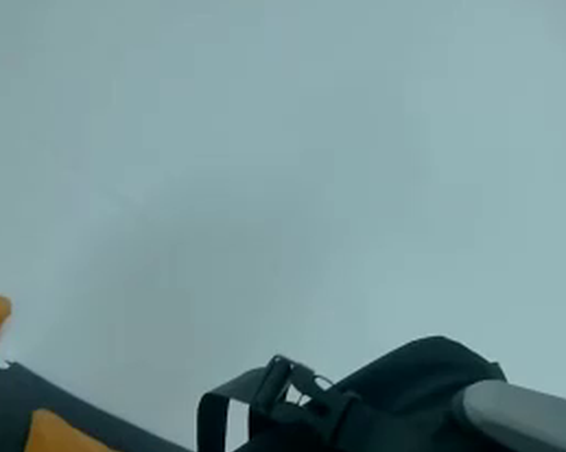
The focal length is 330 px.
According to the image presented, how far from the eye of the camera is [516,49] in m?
0.670

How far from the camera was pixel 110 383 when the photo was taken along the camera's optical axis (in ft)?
1.616

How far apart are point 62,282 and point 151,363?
0.187 metres

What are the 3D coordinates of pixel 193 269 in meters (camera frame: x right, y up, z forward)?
(-0.142, -0.065, 0.530)

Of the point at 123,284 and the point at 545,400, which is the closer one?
the point at 545,400

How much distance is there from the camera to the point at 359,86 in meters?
0.586

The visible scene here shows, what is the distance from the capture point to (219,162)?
1.763 ft

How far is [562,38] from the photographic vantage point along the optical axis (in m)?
0.711

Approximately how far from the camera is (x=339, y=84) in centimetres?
57.7

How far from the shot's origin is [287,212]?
1.846ft

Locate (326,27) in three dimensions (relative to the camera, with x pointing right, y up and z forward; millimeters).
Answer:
(61, 351, 568)

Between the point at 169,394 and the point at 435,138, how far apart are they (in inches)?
27.05

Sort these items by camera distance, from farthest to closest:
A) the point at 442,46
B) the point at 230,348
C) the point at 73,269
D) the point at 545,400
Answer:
the point at 442,46 → the point at 230,348 → the point at 73,269 → the point at 545,400

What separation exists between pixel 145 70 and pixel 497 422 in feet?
1.949

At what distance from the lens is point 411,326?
2.056 ft

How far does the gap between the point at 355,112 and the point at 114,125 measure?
1.254ft

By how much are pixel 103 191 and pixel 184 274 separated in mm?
173

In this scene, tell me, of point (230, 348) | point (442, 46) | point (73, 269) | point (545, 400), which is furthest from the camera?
point (442, 46)

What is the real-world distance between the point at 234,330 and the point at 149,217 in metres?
0.224

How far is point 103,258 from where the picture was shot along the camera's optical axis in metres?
0.498

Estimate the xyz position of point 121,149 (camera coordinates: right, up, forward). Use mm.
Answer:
(-239, 119, 503)

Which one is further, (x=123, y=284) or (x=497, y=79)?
(x=497, y=79)
